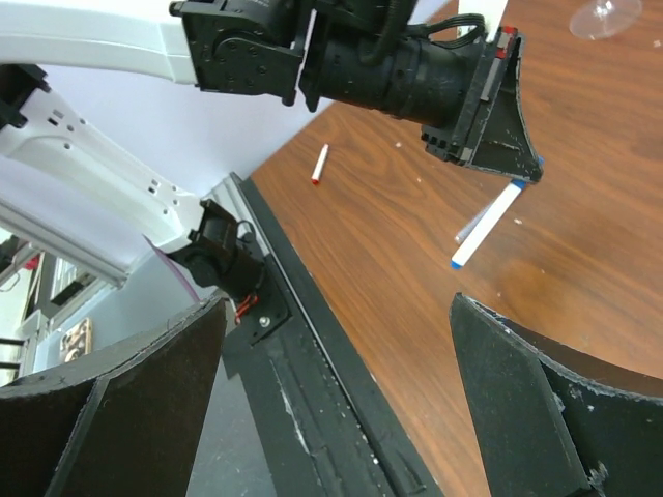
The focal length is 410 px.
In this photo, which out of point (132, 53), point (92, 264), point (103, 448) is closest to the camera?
point (103, 448)

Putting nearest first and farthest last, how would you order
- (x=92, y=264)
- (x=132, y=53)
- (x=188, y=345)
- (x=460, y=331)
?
1. (x=188, y=345)
2. (x=460, y=331)
3. (x=132, y=53)
4. (x=92, y=264)

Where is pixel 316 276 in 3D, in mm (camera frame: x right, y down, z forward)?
(-31, 30, 551)

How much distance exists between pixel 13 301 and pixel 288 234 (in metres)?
2.93

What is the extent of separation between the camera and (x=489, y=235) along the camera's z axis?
1.471 ft

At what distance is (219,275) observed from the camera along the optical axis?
1.695 ft

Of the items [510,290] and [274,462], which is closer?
[510,290]

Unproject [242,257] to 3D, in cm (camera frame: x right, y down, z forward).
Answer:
(-13.1, 0.3, 55.1)

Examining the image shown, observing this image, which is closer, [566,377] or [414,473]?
[566,377]

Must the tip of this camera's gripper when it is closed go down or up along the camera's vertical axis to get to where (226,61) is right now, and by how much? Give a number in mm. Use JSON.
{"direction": "up", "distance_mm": 145}

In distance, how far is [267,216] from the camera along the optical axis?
67.8cm

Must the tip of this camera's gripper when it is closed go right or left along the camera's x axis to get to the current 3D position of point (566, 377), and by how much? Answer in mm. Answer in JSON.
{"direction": "right", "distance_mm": 44}

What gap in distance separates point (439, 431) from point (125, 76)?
2.175ft

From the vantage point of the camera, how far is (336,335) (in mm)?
485

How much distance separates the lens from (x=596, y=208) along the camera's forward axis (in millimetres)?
403

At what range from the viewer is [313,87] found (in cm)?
28.8

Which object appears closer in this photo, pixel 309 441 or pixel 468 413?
pixel 468 413

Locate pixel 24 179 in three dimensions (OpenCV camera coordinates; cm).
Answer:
(-50.8, -12.1, 64.8)

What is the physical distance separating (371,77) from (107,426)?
0.871ft

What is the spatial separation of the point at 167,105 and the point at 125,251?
302 millimetres

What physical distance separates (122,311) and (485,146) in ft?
2.27

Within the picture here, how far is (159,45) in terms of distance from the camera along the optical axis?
0.27 metres

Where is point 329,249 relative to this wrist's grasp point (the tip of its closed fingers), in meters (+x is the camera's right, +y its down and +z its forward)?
(-0.012, -0.026, 0.415)

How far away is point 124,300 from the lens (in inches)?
29.88

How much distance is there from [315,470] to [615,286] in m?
0.33

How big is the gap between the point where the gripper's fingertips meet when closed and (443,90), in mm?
210

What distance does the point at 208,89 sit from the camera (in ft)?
0.95
